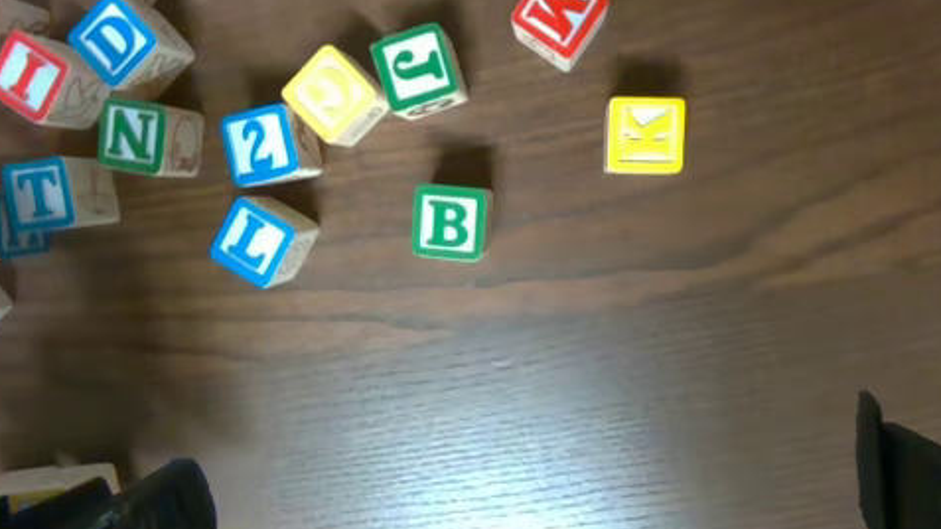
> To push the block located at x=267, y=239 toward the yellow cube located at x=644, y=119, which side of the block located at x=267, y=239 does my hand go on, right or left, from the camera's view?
Left
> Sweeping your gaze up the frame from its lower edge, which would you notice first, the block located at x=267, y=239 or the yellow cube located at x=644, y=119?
The block
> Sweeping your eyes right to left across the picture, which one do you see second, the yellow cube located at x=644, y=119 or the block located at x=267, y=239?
The block
